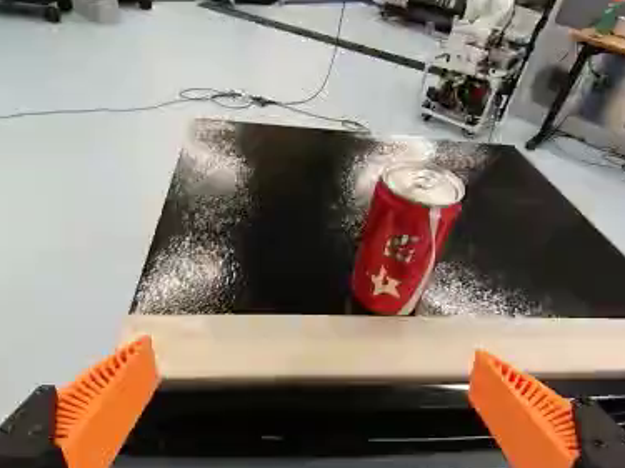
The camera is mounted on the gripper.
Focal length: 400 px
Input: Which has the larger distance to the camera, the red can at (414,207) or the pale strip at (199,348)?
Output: pale strip
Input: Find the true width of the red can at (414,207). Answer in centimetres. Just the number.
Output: 5.2
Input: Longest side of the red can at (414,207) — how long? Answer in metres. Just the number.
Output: 0.114
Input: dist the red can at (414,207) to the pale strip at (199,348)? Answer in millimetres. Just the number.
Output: 172
